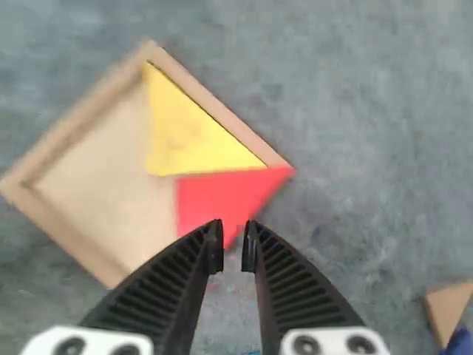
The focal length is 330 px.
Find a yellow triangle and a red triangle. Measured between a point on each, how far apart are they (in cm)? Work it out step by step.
Yellow triangle: at (189, 143), depth: about 20.5 cm
Red triangle: at (232, 196), depth: about 20.2 cm
Gap across the image: about 4.2 cm
Depth gap = 20.5 - 20.2 = 0.3 cm
Straight-line distance = sqrt(gap across the image^2 + depth gap^2) = sqrt(4.2^2 + 0.3^2) = 4.2 cm
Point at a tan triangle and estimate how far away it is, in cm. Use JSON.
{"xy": [447, 302], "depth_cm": 20.4}
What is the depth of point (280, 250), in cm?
11.1
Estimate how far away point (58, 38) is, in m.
0.205
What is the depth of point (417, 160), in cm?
21.7
